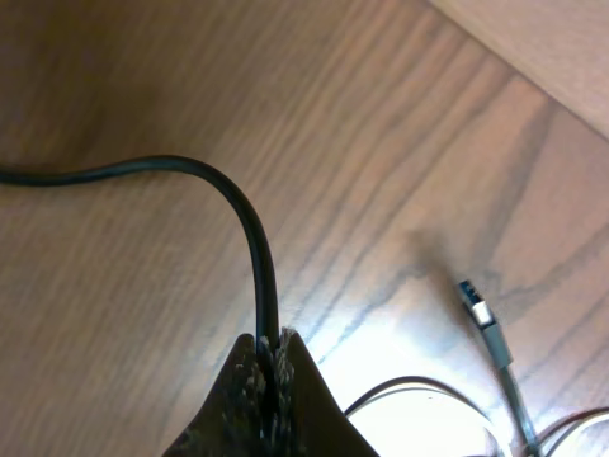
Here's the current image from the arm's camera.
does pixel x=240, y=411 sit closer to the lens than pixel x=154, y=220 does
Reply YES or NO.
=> YES.
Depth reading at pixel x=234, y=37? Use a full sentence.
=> The depth of pixel x=234, y=37 is 0.148 metres.
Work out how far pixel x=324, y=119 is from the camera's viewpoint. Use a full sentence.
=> The z-distance from the camera to pixel x=324, y=119 is 0.160 metres.
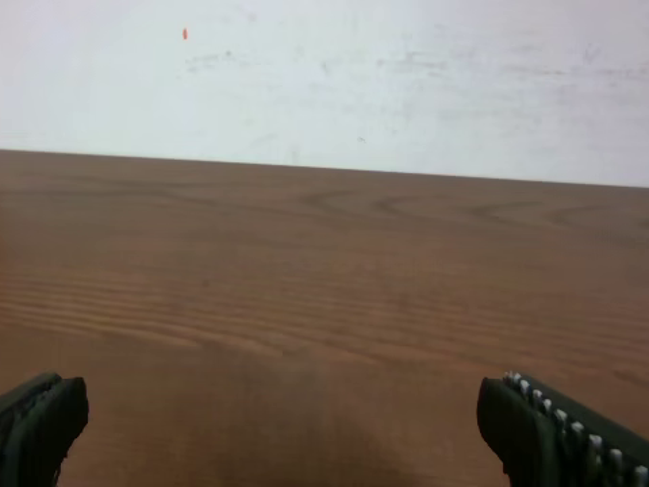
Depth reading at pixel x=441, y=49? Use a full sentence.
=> The depth of pixel x=441, y=49 is 0.535 metres.
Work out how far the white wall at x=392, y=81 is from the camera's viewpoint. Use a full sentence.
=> The z-distance from the camera to the white wall at x=392, y=81 is 0.554 metres.
